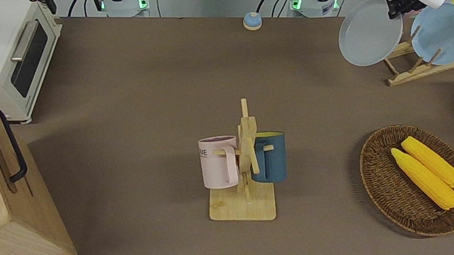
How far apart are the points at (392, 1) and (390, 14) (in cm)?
7.9
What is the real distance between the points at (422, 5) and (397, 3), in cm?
5.9
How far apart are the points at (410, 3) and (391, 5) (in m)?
0.041
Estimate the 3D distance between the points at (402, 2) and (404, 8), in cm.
2.7
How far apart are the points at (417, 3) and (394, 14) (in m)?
0.067
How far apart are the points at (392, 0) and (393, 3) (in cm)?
1.3
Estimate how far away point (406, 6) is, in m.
0.838
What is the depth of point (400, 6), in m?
0.860
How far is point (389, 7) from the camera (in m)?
0.839
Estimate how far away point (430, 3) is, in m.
0.712
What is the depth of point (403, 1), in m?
0.827
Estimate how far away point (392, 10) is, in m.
0.862
